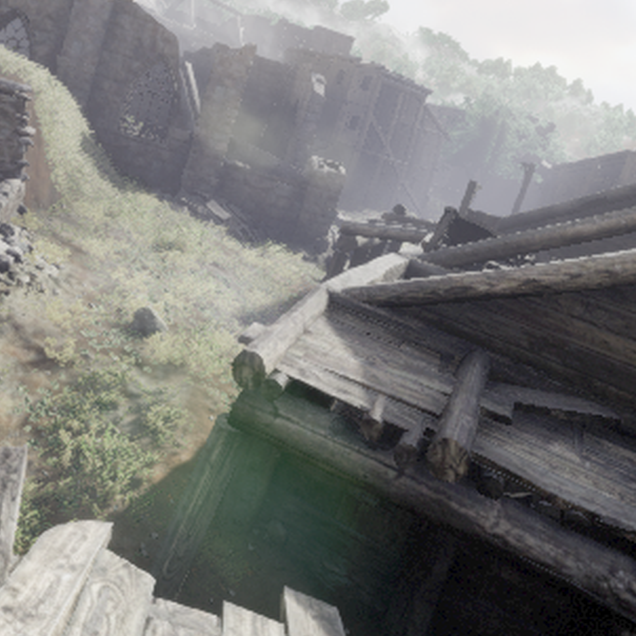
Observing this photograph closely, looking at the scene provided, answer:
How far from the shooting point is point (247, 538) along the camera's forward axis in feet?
33.2

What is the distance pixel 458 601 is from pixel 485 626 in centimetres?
40

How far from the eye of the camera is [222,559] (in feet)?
31.2

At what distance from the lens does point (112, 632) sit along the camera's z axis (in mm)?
4643

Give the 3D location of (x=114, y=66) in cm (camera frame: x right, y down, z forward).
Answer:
(-736, -912, 2270)

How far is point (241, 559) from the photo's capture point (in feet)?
32.2

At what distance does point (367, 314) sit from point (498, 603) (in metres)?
3.85

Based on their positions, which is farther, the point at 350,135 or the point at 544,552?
the point at 350,135

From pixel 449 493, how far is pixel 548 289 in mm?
2898

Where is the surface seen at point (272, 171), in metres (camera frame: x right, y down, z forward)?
(-2.11, -6.78, 30.24)

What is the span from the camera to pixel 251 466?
9868mm

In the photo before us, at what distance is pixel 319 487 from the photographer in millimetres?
9923

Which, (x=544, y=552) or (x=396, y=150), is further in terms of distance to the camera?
(x=396, y=150)

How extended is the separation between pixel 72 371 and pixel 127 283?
3536 millimetres

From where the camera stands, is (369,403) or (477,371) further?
(477,371)

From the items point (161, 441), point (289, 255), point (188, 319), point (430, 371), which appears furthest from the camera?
point (289, 255)

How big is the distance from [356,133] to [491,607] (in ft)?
132

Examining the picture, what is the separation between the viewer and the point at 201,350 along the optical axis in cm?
1319

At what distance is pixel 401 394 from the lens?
7871mm

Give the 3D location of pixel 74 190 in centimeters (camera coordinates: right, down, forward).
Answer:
(-684, -357, 1797)

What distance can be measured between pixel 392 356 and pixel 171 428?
4500mm

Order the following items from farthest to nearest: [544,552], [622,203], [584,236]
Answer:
[622,203] → [584,236] → [544,552]

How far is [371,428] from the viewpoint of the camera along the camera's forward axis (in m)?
7.39
